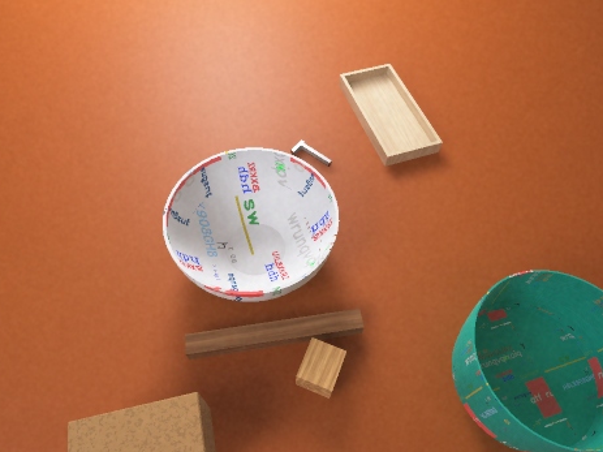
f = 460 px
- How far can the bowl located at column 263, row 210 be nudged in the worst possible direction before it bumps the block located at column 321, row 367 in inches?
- 1.4 inches.
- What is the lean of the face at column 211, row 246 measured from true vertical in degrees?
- 57 deg.
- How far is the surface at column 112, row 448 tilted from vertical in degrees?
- 90 deg.
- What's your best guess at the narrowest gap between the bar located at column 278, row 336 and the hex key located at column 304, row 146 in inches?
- 6.0 inches.
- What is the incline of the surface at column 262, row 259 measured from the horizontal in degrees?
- 0 deg.
